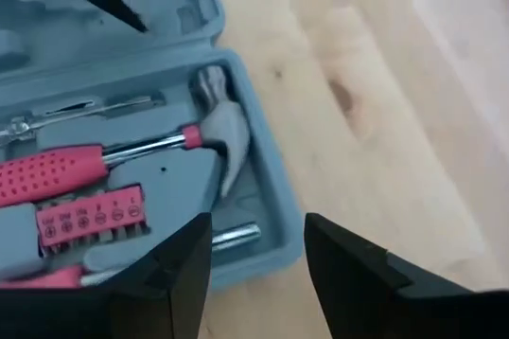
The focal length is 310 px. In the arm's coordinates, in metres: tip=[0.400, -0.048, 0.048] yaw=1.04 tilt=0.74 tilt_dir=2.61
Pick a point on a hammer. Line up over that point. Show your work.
Hammer: pixel (207, 133)
Spot straight below the gripper: (250, 240)
Offset right in the picture ≈ -0.022 m
Offset up in the picture ≈ 0.055 m
Picture right, in the arm's axes = (cos(yaw), sin(yaw)) = (cos(1.04), sin(1.04)) = (0.506, 0.862)
Picture up, in the arm's axes = (-sin(yaw), cos(yaw)) = (-0.862, 0.506)
Move = offset right × picture right + offset up × picture up = -0.022 × (0.506, 0.862) + 0.055 × (-0.862, 0.506) = (-0.059, 0.009) m
Target = tip + move = (0.400, -0.048) + (-0.059, 0.009) = (0.341, -0.039) m
Distance to move = √((-0.059)² + 0.009²) = 0.060 m
Lined up to begin with (within 0.02 m)? 0.060 ≥ 0.02, so no
